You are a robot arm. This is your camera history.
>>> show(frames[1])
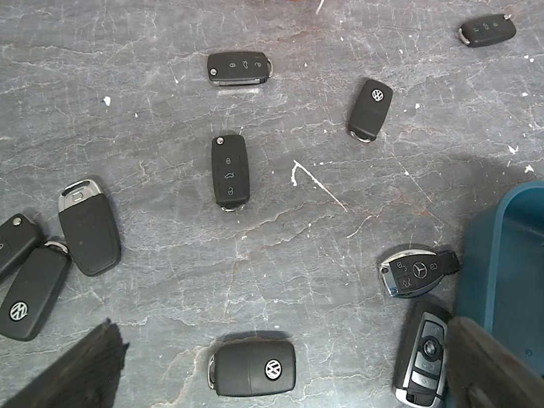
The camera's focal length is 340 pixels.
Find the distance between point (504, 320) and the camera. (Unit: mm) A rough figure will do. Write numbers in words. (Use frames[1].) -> three hundred thirteen millimetres
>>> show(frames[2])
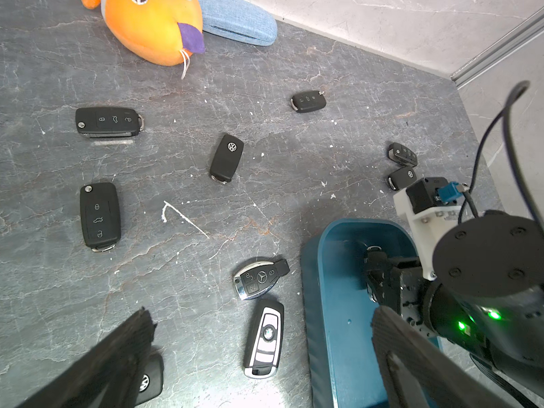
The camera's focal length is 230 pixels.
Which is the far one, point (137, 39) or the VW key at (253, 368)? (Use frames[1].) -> point (137, 39)
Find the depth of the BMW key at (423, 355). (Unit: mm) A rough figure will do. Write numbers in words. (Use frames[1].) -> two hundred eighty-nine millimetres
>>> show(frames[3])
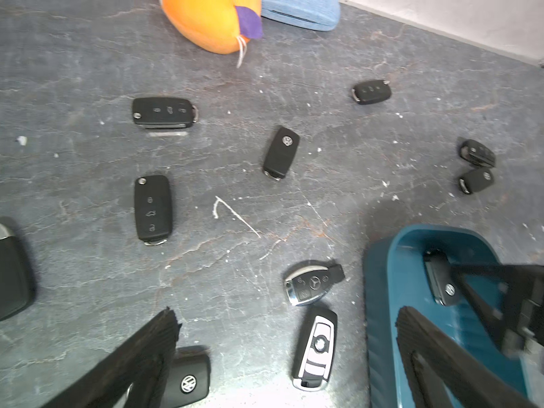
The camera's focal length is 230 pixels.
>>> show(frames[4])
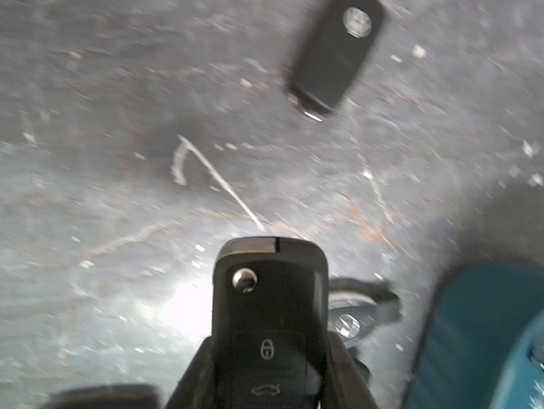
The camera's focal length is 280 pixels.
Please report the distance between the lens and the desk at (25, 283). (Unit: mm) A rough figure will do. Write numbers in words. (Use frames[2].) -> two hundred nine millimetres
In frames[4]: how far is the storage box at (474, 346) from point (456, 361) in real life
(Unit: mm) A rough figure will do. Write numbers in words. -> seventeen millimetres
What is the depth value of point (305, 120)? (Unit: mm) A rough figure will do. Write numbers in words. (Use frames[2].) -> four hundred four millimetres
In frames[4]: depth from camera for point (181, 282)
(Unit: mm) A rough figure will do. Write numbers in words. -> one hundred sixty-nine millimetres
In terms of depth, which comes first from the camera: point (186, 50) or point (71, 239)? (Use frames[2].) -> point (71, 239)
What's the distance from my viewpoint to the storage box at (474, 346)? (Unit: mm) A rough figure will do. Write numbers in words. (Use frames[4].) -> one hundred seventy millimetres
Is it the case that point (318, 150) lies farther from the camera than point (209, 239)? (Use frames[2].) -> yes
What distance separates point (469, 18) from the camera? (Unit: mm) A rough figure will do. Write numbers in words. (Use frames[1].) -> three hundred ninety-six millimetres
